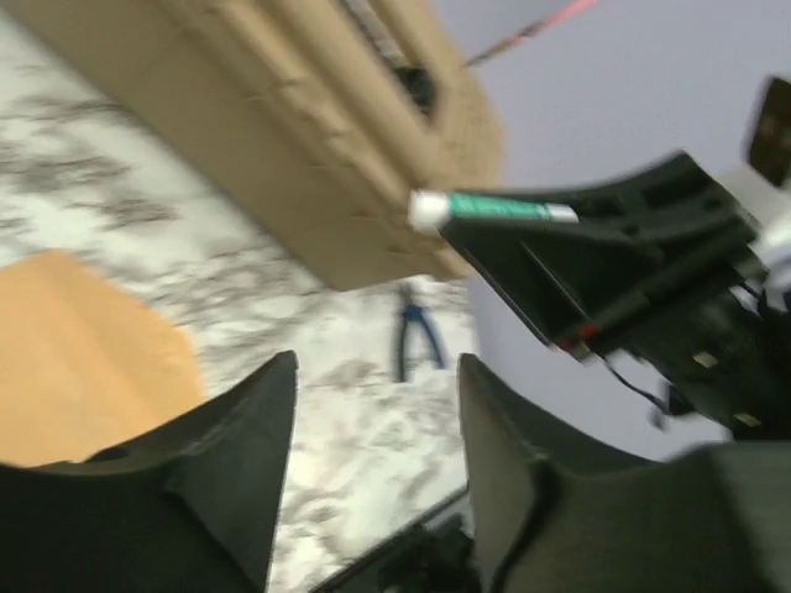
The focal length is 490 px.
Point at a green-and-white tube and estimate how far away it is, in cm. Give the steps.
Pixel: (433, 209)
Edges: (409, 212), (575, 212)
Size in the image = 575 - 409 = 166 px
Physical size ~ 8.0 cm
Depth = focal length * physical size / size in the image = 490 * 8.0 / 166 = 23.6 cm
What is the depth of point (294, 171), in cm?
42.9
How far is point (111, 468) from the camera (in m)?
0.06
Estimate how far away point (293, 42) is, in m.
0.33
